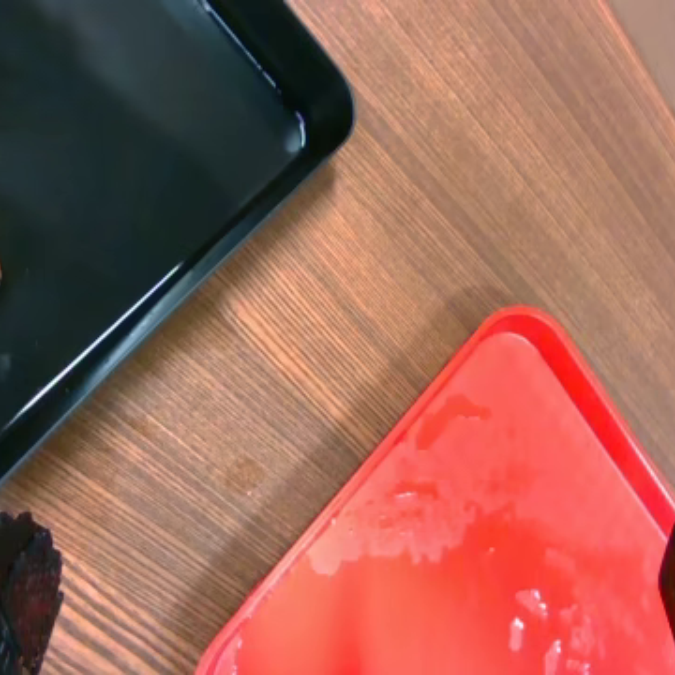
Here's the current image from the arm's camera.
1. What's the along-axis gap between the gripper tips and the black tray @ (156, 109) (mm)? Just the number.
224
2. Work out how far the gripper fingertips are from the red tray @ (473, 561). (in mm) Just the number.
276
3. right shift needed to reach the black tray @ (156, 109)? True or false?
false
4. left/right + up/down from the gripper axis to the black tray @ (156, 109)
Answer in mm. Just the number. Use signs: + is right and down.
(-92, -45)
